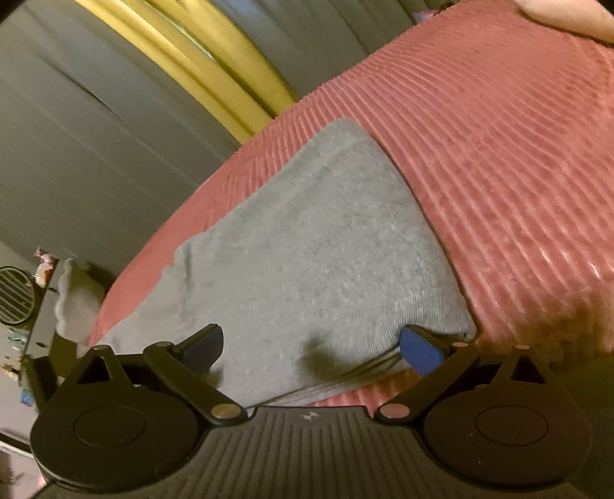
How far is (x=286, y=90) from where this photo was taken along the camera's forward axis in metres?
1.052

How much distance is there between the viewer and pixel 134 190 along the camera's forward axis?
1.168 metres

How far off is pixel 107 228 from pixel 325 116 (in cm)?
141.1

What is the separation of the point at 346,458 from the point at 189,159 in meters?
1.361

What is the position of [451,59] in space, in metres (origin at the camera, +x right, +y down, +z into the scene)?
(0.196, -0.294, 0.294)

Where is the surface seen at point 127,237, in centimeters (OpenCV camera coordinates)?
(-100.9, -15.6, 131.7)

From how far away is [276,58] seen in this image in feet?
3.095

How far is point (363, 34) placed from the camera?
2.956ft

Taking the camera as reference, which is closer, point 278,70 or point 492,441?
point 492,441

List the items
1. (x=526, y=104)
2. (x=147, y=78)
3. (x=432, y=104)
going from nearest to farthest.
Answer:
1. (x=526, y=104)
2. (x=432, y=104)
3. (x=147, y=78)

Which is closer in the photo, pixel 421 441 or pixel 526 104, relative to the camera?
pixel 421 441

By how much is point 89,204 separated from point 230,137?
0.822 m

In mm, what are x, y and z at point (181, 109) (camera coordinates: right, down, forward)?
(-561, -661, 993)

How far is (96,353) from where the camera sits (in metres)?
0.071

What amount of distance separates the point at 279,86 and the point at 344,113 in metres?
0.872

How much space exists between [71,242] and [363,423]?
71.85 inches

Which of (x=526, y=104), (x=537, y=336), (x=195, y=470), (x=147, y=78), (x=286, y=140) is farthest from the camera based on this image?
(x=147, y=78)

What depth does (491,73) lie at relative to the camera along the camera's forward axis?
0.238m

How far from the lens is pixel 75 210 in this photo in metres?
1.106

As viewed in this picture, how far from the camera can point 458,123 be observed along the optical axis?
0.236 meters

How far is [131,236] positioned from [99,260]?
1.043 ft

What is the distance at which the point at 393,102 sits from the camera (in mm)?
314

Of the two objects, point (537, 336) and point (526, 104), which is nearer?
point (537, 336)
